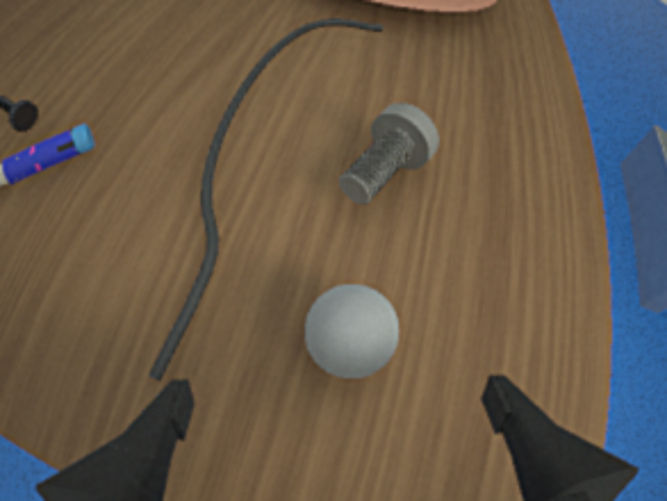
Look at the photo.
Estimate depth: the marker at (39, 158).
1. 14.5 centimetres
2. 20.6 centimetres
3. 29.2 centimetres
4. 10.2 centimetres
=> 2. 20.6 centimetres
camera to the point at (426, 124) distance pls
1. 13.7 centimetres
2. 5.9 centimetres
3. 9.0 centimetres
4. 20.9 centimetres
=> 4. 20.9 centimetres
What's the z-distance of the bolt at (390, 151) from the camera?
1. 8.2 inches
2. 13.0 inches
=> 1. 8.2 inches
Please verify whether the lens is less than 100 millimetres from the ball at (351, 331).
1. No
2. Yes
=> 1. No
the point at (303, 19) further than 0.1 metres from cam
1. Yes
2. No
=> 1. Yes
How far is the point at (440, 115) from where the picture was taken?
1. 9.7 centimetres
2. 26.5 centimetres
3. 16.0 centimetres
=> 2. 26.5 centimetres
